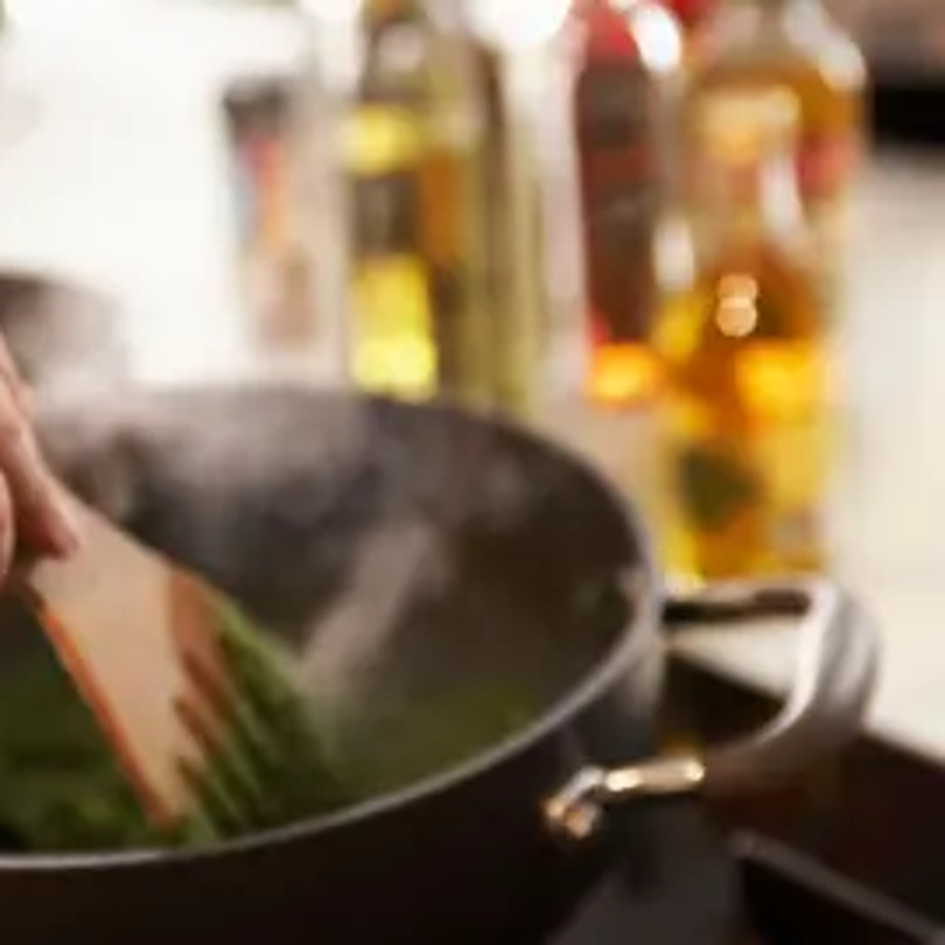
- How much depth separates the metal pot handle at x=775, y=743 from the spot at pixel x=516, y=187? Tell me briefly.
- Close to 0.40m.
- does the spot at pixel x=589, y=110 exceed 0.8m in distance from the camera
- Yes
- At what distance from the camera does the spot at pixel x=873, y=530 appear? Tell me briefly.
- That's 1.31m.
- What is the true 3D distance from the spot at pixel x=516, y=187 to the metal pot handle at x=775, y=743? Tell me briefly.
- It comes to 0.44m.
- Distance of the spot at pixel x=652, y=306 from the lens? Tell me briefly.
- The depth is 1.30m.
